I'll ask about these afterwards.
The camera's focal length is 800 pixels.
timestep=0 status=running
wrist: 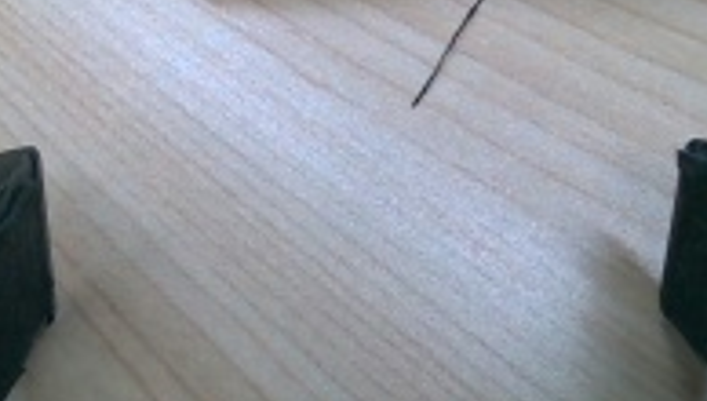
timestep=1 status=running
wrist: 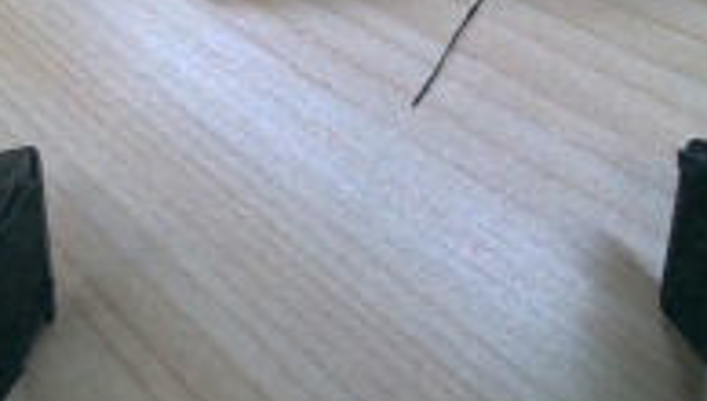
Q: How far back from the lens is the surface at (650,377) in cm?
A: around 10.5 cm
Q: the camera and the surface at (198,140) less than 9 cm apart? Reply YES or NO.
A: NO
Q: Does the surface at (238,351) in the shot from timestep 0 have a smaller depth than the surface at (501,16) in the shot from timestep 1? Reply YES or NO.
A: YES
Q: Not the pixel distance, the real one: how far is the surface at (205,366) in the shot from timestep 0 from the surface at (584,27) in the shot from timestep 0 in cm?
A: around 7.8 cm
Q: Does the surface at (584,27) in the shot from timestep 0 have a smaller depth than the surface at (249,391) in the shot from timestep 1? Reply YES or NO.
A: NO
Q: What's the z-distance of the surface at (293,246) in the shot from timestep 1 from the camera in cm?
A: around 10.8 cm
